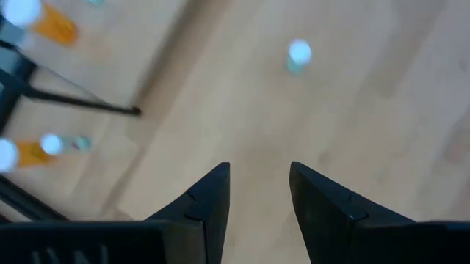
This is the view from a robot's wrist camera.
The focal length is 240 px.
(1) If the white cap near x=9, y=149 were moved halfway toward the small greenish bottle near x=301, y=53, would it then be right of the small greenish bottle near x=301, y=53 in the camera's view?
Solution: No.
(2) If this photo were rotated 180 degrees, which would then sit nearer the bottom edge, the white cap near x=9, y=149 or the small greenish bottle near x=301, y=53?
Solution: The small greenish bottle.
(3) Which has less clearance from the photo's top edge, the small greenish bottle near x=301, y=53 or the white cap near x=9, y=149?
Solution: The small greenish bottle.
